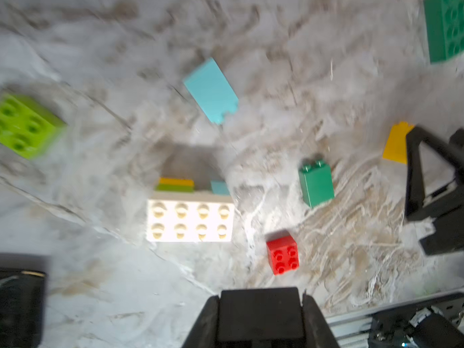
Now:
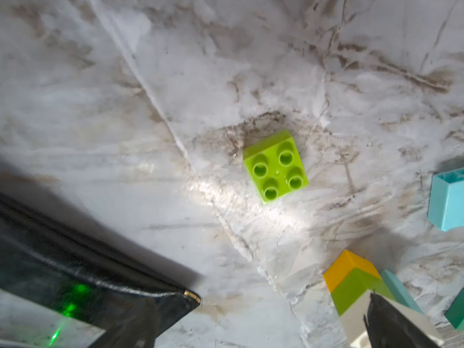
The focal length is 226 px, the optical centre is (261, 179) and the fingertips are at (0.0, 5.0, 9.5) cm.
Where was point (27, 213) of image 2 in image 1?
out of view
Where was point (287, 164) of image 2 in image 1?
[14, 117]
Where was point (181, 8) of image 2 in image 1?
out of view
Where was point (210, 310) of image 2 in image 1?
[80, 288]
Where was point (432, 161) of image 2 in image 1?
[174, 72]
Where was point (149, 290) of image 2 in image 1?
out of view
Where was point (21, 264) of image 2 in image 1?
out of view
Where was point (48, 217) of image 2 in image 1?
out of view
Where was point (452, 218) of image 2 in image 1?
[211, 108]
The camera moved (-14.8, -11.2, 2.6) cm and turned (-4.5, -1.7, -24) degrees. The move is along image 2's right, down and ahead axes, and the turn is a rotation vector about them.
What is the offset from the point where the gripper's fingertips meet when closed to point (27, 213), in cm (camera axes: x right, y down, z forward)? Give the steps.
In image 1: out of view, so can't triangulate
Depth ≈ 13.8 cm
Right of the camera ≈ -14.3 cm
Down from the camera ≈ 1.9 cm
From the fingertips = (right, down, depth) - fingertips = (-14.3, 1.9, 13.8) - (0.0, 5.0, 9.5) = (-14.3, -3.1, 4.3) cm
Between the fingers? no
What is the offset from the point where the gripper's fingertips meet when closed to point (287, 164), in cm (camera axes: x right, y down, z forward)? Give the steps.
In image 1: (14, 117)
Lens distortion: small
Without the rotation = (14, 117) rotated by (4.5, 1.7, 24) degrees = (68, 4)
Disparity in x = 68 - 287 = -219 px
Pixels from centre = 68 - 261 = -193 px
Depth = (focal length * move right - pixels from centre * move ahead) / disparity = (226 * (-14.8) - (-193) * 2.6) / (-219) = (-3344.8 - (-501.8)) / (-219) = -2843 / (-219) = 13.0 cm
Right of the camera = (x - centre x) * depth / focal length = (287 - 261) * 13.0 / 226 = 1.5 cm
Down from the camera = (y - centre y) * depth / focal length = (164 - 179) * 13.0 / 226 = -0.9 cm
From the fingertips = (right, down, depth) - fingertips = (1.5, -0.9, 13.0) - (0.0, 5.0, 9.5) = (1.5, -5.9, 3.5) cm
Between the fingers? no
